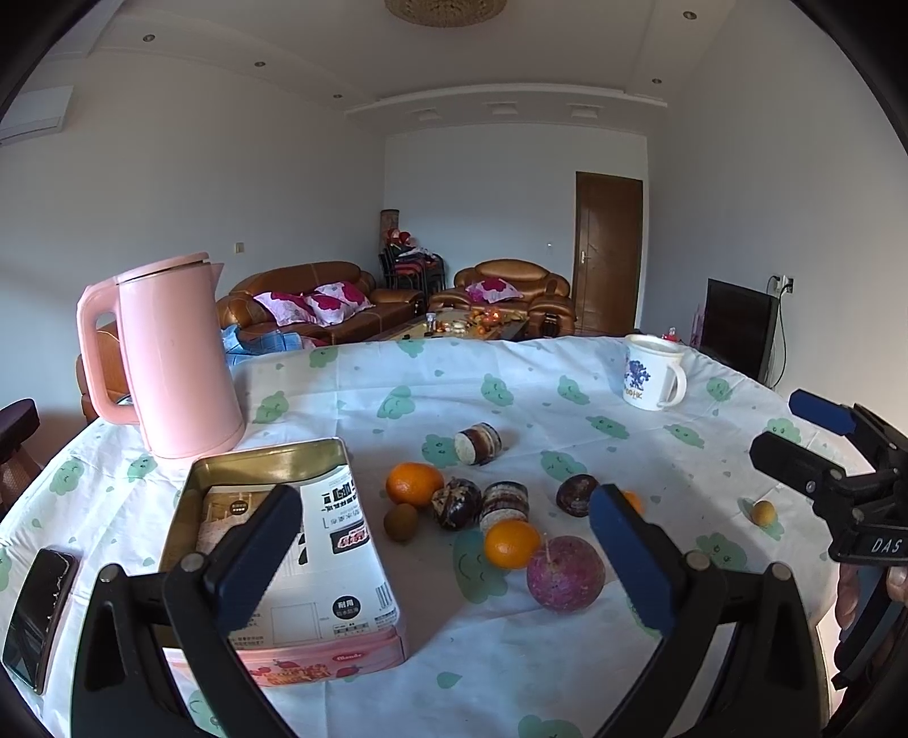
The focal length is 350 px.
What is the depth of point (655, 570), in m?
0.062
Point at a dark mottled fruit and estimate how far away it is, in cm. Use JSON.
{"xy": [455, 502], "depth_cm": 24.6}
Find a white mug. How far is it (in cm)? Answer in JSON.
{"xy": [652, 372], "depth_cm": 43.3}
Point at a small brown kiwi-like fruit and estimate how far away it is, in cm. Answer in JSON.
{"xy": [400, 521], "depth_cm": 24.5}
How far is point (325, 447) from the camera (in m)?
0.301
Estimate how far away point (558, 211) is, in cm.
376.5
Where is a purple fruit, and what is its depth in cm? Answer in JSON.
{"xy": [564, 574], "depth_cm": 16.9}
